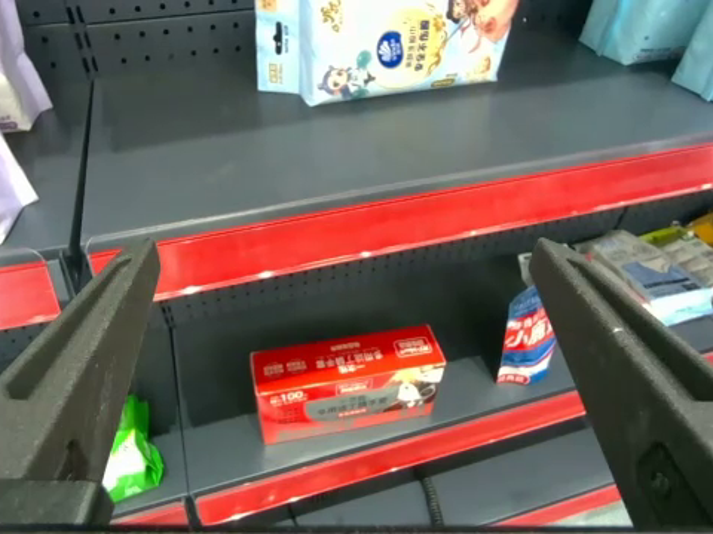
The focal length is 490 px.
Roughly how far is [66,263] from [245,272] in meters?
0.120

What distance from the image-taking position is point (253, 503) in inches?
24.86

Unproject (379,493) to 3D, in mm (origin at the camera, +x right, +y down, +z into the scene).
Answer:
(44, 468, 996)

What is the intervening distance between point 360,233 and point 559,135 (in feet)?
0.683

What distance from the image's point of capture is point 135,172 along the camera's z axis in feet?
1.215

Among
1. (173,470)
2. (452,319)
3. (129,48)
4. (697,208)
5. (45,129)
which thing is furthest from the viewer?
(697,208)

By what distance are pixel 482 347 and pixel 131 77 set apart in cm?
63.1

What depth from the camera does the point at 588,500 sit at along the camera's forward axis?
105.0 cm

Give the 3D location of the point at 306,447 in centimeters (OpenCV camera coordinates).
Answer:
(-7.0, 24.6, 64.9)

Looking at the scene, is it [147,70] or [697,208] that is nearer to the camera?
[147,70]

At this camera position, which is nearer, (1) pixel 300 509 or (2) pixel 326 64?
(2) pixel 326 64

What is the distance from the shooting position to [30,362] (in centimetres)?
8.1

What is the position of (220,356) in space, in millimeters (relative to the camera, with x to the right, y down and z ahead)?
(-223, 146, 764)

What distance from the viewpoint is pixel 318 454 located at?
64.2 cm

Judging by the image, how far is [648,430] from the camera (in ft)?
0.297

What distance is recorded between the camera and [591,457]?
1.077 metres

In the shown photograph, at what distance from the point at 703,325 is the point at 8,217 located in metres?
0.981

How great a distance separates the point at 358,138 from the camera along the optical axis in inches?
16.55

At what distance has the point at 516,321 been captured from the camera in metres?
0.660

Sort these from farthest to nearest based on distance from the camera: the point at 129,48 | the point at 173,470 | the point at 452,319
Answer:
1. the point at 452,319
2. the point at 173,470
3. the point at 129,48

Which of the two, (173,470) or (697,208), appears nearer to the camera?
(173,470)

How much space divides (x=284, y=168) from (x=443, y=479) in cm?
86.7

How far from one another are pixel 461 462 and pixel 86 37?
1.005 meters
